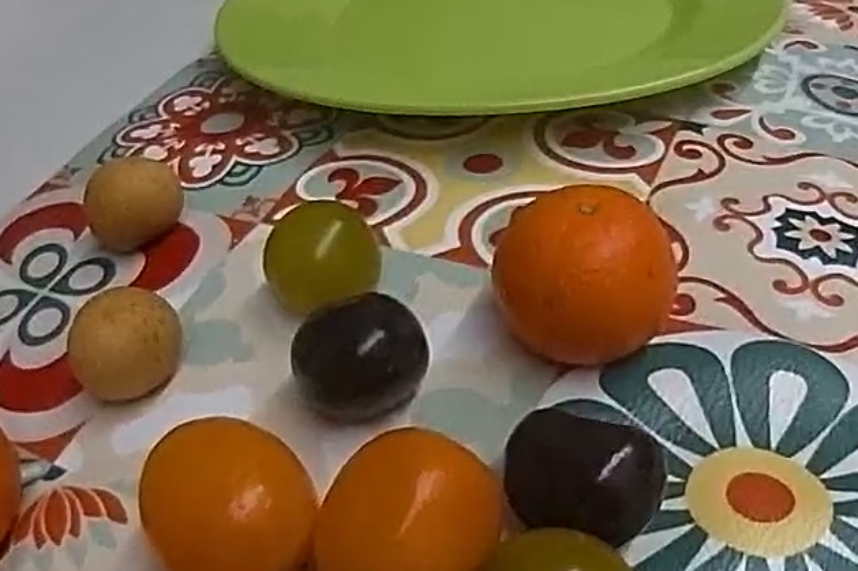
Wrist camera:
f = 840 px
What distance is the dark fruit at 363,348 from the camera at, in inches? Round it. 7 in
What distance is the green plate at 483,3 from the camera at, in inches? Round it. 12 in
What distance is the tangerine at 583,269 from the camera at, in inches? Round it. 7 in
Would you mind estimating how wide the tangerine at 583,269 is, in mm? 38 mm
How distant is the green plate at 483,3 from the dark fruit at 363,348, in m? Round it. 0.21 m
